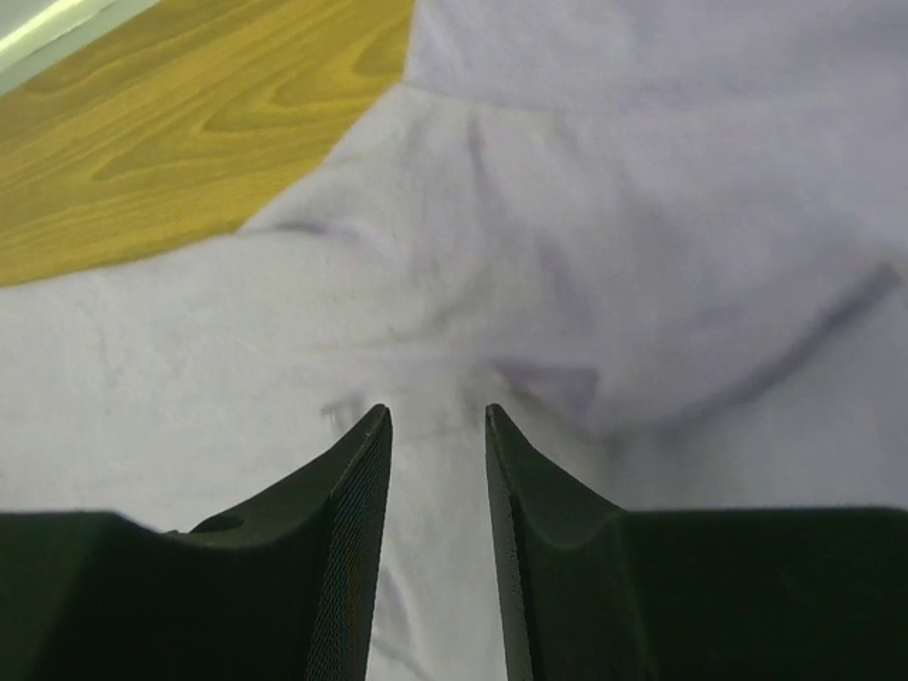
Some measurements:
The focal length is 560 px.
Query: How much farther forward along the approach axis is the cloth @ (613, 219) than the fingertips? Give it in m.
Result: around 0.05 m
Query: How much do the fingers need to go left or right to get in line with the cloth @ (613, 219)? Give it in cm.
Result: 5 cm right
